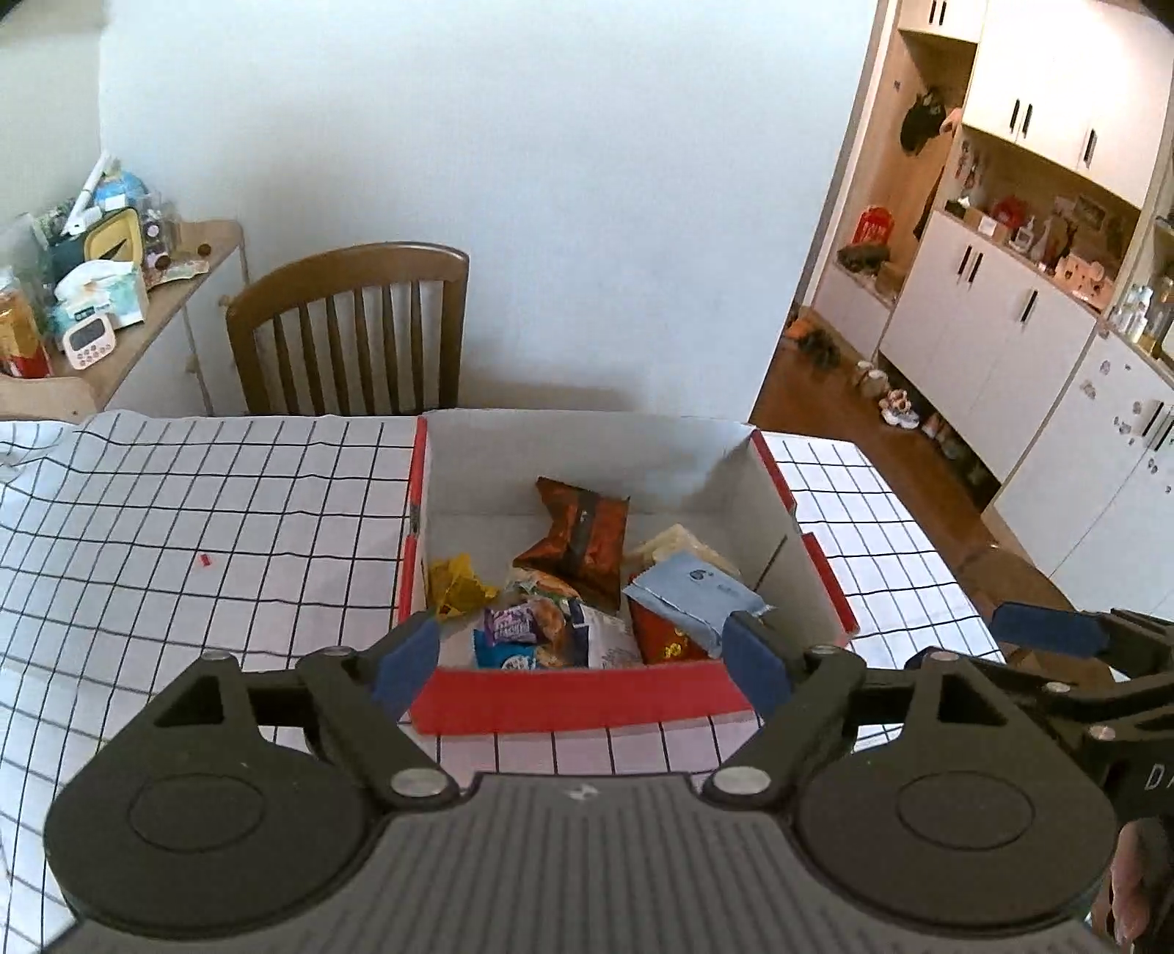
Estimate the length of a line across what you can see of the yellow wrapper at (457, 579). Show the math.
Actual size ≈ 4.5 cm
Edges: (451, 557), (468, 615)
Apparent size = √((468 − 451)² + (615 − 557)²) = 60 px
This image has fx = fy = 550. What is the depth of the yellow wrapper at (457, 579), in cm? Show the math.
Distance = focal length × actual size / apparent size = 550 × 4.5 / 60 = 41.2 cm
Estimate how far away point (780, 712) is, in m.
0.074
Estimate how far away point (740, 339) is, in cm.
132.1
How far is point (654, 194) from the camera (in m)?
1.021
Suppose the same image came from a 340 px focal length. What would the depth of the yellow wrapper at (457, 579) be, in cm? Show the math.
Distance = focal length × actual size / apparent size = 340 × 4.5 / 60 = 25.5 cm
